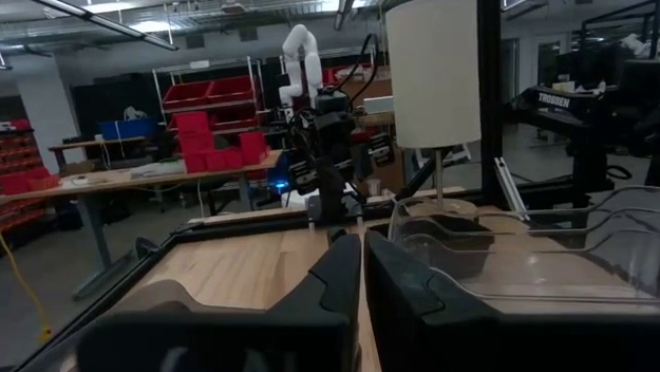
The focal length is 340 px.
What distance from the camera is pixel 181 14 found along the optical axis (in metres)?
4.536

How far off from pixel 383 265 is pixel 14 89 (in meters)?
6.552

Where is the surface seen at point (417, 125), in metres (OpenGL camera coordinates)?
(0.157, 0.108, -0.611)

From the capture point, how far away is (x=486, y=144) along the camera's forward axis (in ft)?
2.470

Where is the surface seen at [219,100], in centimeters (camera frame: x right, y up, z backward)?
(-114.7, 88.0, -356.4)

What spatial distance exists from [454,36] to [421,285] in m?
0.590

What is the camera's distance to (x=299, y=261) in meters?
0.613

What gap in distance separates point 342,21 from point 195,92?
242.2 centimetres

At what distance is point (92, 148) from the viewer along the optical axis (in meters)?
3.697

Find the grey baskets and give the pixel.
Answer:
(481, 259)

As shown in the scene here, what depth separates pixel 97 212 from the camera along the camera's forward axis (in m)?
2.708

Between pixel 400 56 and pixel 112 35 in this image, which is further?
pixel 112 35

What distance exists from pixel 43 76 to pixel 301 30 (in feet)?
15.160

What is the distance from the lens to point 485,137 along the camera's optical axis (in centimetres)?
74.9

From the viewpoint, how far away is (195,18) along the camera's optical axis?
15.119 ft

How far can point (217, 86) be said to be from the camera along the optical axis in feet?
11.881

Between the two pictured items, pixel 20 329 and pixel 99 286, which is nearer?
pixel 20 329

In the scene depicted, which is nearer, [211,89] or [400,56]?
[400,56]
